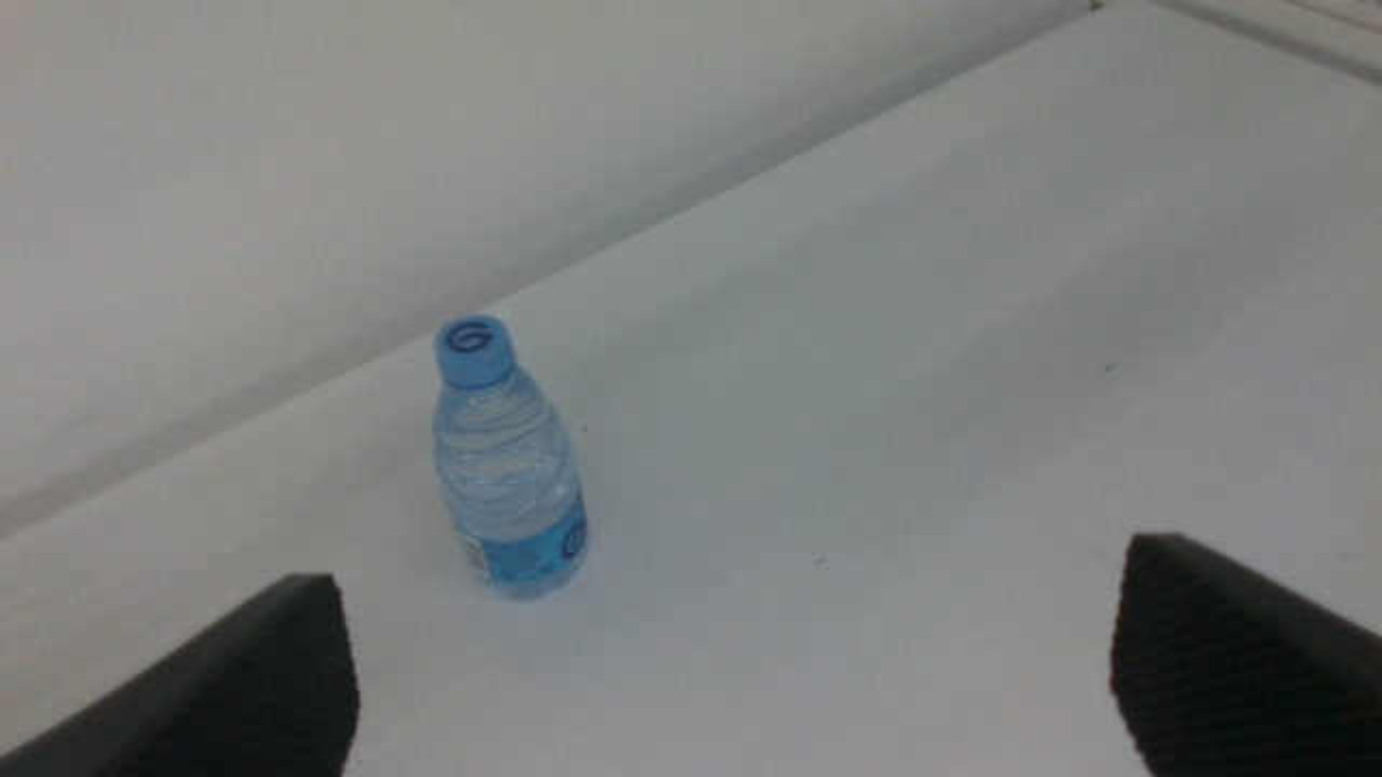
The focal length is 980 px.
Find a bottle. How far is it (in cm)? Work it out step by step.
Position in the image: (506, 462)
Opposite edges: (440, 472), (568, 440)
Apparent size = √((568 - 440)² + (472 - 440)²) = 132 px
Physical size ≈ 5.9 cm
Distance = focal length × physical size / apparent size = 980 × 5.9 / 132 = 43.8 cm
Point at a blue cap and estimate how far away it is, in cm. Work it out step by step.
Position in the image: (471, 337)
Opposite edges: (440, 361), (511, 343)
Apparent size = √((511 - 440)² + (361 - 343)²) = 73 px
Physical size ≈ 2.9 cm
Distance = focal length × physical size / apparent size = 980 × 2.9 / 73 = 38.9 cm
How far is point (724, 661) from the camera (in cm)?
47.0
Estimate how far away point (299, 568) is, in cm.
51.8
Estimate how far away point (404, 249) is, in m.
0.651
